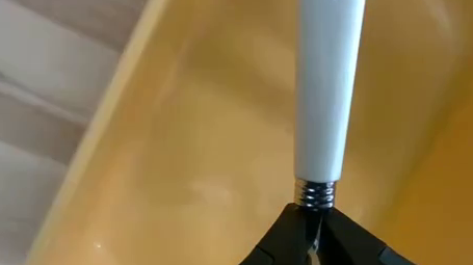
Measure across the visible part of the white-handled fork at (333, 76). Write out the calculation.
Real size ≈ 1.4 cm
Opposite edges: (297, 71), (354, 79)
Apparent size = √((354 − 297)² + (79 − 71)²) = 58 px
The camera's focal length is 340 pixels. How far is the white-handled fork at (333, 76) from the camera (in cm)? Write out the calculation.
Distance = focal length × real size / apparent size = 340 × 1.4 / 58 = 8.2 cm
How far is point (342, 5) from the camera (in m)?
0.075
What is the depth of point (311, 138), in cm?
8.8
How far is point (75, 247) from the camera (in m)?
0.126
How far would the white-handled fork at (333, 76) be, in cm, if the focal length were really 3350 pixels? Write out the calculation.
Distance = focal length × real size / apparent size = 3350 × 1.4 / 58 = 80.9 cm
